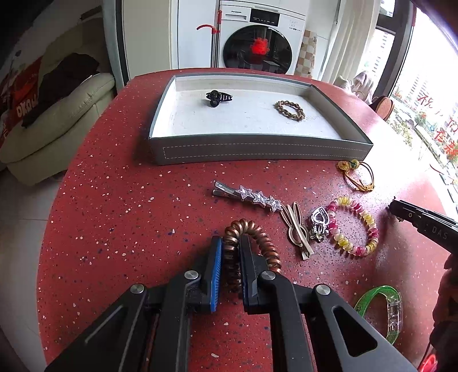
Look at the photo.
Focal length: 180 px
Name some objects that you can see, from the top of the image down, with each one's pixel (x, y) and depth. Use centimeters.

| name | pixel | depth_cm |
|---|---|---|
| black hair claw clip | [215, 97] | 23.9 |
| brown beaded bracelet | [300, 116] | 24.2 |
| silver star hair clip | [243, 194] | 15.1 |
| pink and yellow bracelet | [335, 233] | 13.9 |

